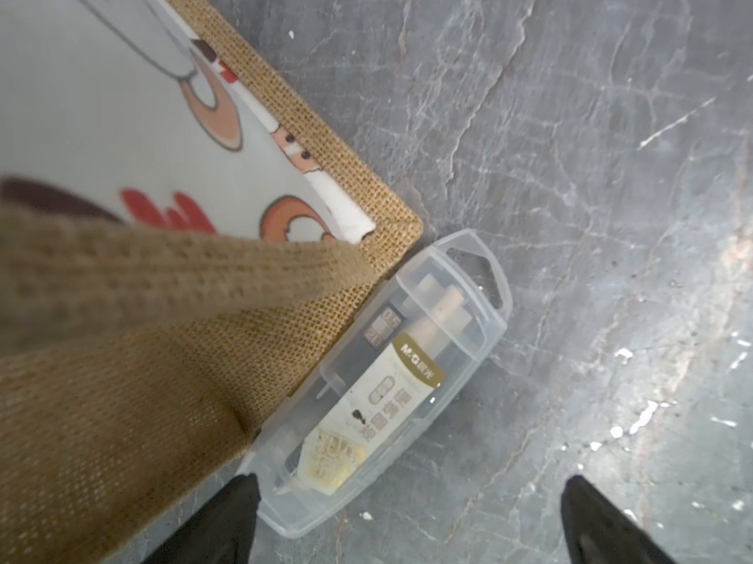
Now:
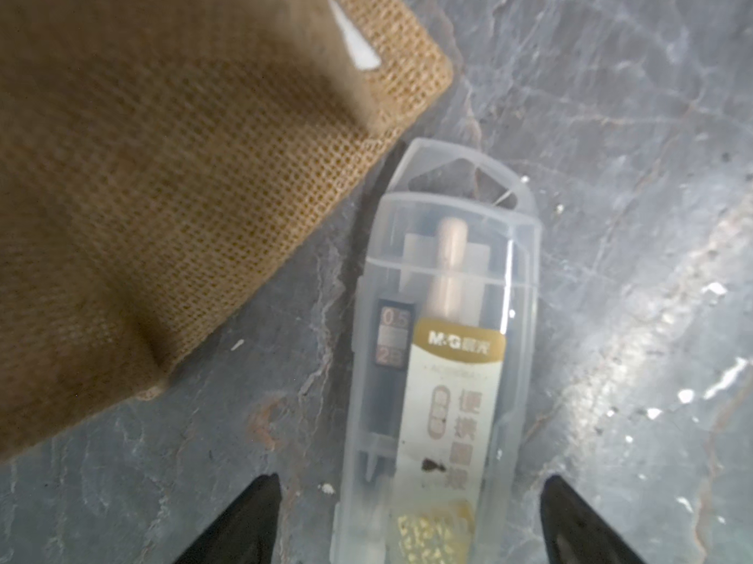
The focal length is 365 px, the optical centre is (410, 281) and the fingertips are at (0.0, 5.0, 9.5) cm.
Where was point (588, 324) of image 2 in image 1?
[537, 384]
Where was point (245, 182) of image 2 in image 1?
[297, 315]
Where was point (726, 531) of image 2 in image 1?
[666, 534]
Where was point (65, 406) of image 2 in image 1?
[198, 469]
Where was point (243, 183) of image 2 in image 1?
[296, 317]
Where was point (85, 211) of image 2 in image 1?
[207, 349]
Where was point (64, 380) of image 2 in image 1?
[195, 452]
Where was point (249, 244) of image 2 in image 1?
[301, 351]
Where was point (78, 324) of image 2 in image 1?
[199, 413]
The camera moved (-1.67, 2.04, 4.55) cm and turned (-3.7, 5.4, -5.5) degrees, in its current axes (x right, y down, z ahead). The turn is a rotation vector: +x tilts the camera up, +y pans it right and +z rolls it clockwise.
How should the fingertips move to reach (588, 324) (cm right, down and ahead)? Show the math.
In image 1: (537, 384)
Lens distortion: small
Corrected for the turn = (537, 384) rotated by (3.7, -5.4, 5.5) degrees = (489, 366)
Shift in x = 489 − 588 = -99 px
Pixels from centre = 489 − 410 = 79 px
Depth = (focal length × move right − pixels from centre × move ahead) ÷ shift = (365 × (-1.67) − 79 × 4.55) ÷ (-99) = (-609.55 − 359.45) ÷ (-99) = -969 ÷ (-99) = 9.8 cm
Right of the camera = (x − centre x) × depth ÷ focal length = (588 − 410) × 9.8 ÷ 365 = 4.8 cm
Down from the camera = (y − centre y) × depth ÷ focal length = (324 − 281) × 9.8 ÷ 365 = 1.2 cm
From the fingertips = (right, down, depth) − fingertips = (4.8, 1.2, 9.8) − (0.0, 5.0, 9.5) = (4.8, -3.8, 0.3) cm
Between the fingers? no
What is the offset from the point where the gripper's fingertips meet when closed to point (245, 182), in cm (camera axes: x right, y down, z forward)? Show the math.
In image 1: (297, 315)
Lens distortion: small, but non-square pixels can throw off triangulation
Estimated depth ≈ 8.6 cm
Right of the camera = (x − centre x) × depth ÷ focal length = (245 − 410) × 8.6 ÷ 365 = -3.9 cm
Down from the camera = (y − centre y) × depth ÷ focal length = (182 − 281) × 8.6 ÷ 365 = -2.3 cm
From the fingertips = (right, down, depth) − fingertips = (-3.9, -2.3, 8.6) − (0.0, 5.0, 9.5) = (-3.9, -7.3, -0.9) cm
Between the fingers? no
